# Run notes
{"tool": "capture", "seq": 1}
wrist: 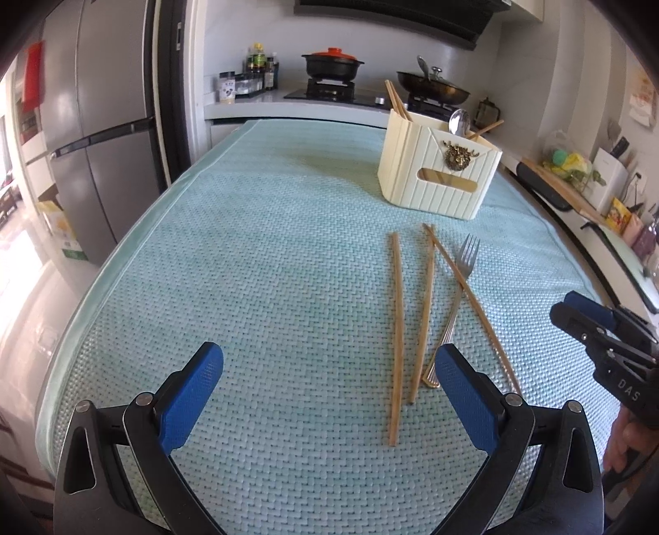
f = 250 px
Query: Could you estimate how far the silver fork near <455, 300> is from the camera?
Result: Relative to the camera, the silver fork near <455, 300> sits at a depth of 22.8 cm.
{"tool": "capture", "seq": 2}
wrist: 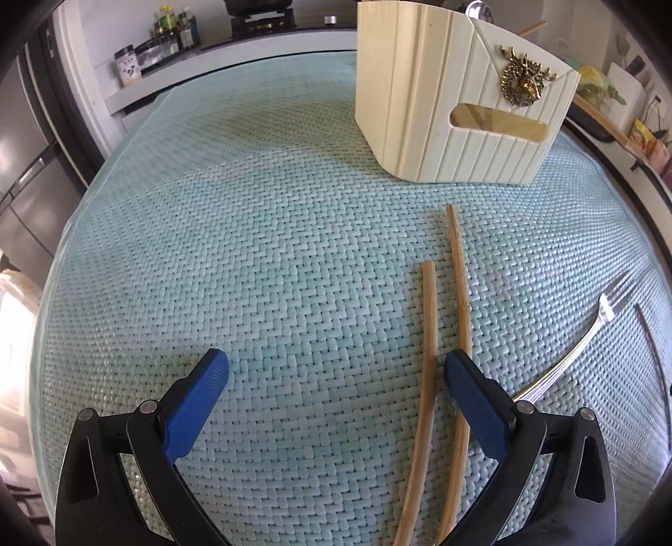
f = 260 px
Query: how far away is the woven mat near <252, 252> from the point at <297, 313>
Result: Between the point at <297, 313> and the woven mat near <252, 252>, the distance is 4.6 cm.
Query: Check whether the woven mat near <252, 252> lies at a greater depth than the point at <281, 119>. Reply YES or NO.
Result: NO.
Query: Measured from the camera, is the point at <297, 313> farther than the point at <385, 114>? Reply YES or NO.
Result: NO.
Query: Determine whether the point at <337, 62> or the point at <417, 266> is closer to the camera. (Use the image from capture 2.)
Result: In the comparison between the point at <337, 62> and the point at <417, 266>, the closer to the camera is the point at <417, 266>.
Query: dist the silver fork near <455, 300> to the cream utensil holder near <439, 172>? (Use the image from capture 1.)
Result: distance from the silver fork near <455, 300> to the cream utensil holder near <439, 172> is roughly 17.8 cm
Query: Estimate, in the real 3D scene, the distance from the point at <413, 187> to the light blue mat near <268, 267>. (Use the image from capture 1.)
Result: The distance of the point at <413, 187> from the light blue mat near <268, 267> is about 22.2 cm.
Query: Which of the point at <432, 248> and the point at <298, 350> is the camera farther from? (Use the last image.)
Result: Of the point at <432, 248> and the point at <298, 350>, the camera is farther from the point at <432, 248>.
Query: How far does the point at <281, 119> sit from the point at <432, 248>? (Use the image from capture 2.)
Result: Straight-line distance, the point at <432, 248> to the point at <281, 119>: 20.2 cm.
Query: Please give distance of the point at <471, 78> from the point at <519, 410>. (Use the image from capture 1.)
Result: The distance separating the point at <471, 78> and the point at <519, 410> is roughly 152.0 cm.
